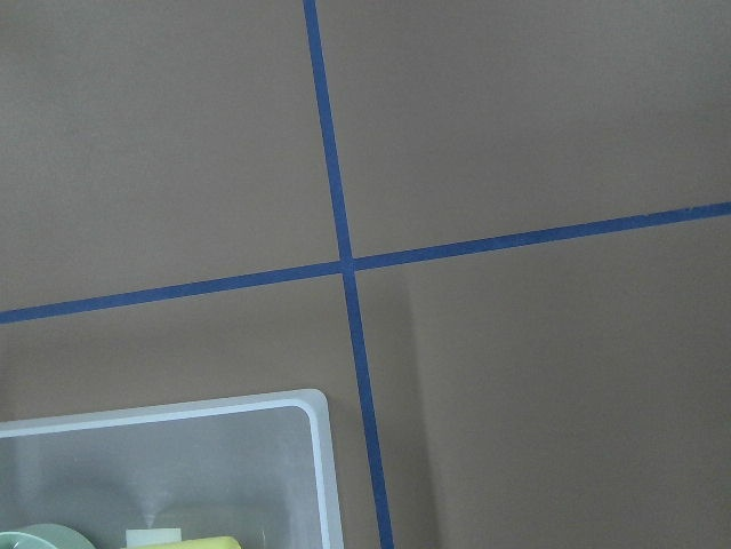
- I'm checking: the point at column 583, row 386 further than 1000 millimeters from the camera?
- no
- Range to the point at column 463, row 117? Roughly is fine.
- Estimated at 42 centimeters.
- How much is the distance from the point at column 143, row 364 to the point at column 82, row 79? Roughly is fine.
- ~24 centimeters
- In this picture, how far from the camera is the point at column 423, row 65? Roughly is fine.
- It's 42 centimeters away.
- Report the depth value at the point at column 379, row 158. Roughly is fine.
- About 42 centimeters.
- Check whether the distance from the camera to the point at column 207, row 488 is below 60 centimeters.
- yes
